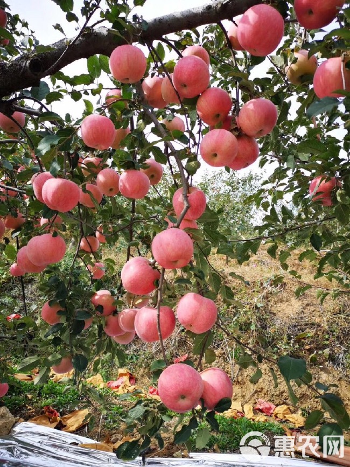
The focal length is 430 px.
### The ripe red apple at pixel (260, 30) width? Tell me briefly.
3.3 inches

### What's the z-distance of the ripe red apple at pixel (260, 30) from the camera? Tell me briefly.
It's roughly 26.5 inches from the lens.

